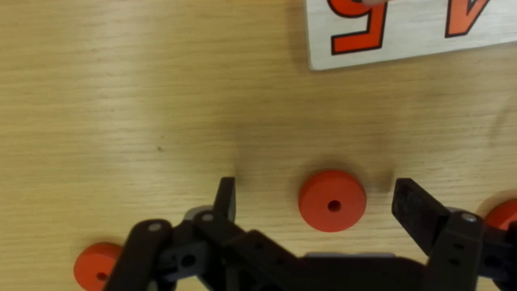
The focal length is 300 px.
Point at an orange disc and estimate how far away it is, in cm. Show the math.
Pixel: (333, 190)
Endpoints: (297, 201), (366, 201)
Size in pixels = 366 - 297 = 69 px
True size ≈ 3.7 cm
Distance = focal length · true size / size in pixels = 300 · 3.7 / 69 = 16.1 cm
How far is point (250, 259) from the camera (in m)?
0.085
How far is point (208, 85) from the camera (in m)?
0.148
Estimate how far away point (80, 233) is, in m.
0.185
